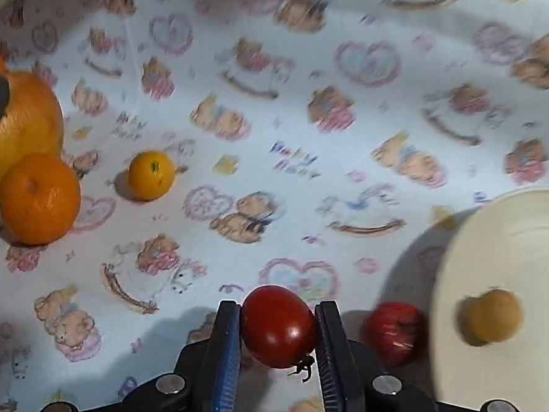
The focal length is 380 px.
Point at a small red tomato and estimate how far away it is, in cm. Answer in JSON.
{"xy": [277, 324], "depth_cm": 11.0}
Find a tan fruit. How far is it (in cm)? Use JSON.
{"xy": [490, 314], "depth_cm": 13.2}
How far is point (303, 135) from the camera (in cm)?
24.3
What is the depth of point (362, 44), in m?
0.19
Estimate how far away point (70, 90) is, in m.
0.29
